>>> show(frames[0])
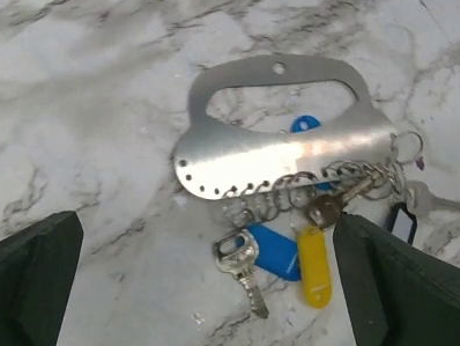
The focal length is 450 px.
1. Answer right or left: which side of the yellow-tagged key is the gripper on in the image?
left
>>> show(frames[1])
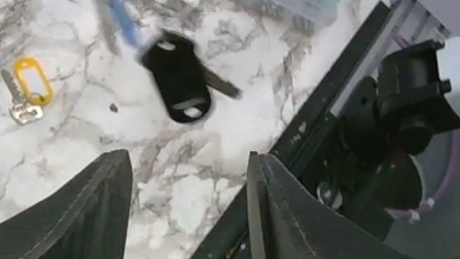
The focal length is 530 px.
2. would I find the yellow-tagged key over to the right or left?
left
